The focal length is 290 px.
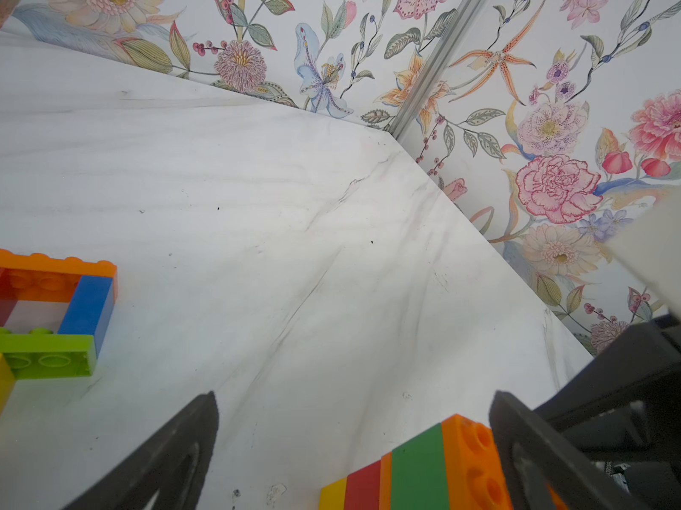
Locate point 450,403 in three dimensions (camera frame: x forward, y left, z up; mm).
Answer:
(292, -114, -143)

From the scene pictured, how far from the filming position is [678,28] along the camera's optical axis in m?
0.434

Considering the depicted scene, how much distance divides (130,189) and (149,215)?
0.035 m

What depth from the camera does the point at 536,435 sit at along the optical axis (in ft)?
0.236

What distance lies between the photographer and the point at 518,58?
1.988ft

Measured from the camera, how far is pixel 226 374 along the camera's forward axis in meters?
0.217

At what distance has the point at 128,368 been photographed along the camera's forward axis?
19.4cm

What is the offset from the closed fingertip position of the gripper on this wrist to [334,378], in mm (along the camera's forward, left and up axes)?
(157, 10, -52)

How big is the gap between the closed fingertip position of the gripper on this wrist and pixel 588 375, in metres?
0.093

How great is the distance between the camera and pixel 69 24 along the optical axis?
15.26 inches

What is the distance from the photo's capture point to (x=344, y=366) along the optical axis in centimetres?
26.4

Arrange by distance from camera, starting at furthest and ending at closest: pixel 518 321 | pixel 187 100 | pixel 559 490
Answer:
pixel 518 321 > pixel 187 100 > pixel 559 490

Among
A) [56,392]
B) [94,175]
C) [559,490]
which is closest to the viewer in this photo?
[559,490]

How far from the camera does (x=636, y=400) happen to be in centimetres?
9.8

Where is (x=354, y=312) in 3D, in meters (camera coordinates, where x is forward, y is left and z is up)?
(0.311, -0.016, -0.058)

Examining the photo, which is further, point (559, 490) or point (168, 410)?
point (168, 410)

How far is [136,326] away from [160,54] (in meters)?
0.442

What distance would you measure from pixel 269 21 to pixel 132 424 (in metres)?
0.571

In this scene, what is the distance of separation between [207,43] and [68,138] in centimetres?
29.5

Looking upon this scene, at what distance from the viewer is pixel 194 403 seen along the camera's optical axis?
89 mm

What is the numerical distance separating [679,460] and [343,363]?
0.678 feet

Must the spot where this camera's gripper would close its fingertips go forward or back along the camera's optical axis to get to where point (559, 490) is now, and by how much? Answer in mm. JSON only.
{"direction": "back", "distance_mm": 32}

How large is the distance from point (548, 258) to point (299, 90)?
644 mm

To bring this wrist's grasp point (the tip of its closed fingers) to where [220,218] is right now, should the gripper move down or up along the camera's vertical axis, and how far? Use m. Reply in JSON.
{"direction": "up", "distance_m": 0.085}

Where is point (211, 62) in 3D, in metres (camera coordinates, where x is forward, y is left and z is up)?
(0.499, 0.221, 0.311)

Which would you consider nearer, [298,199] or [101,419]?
[101,419]

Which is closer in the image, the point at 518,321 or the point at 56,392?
the point at 56,392
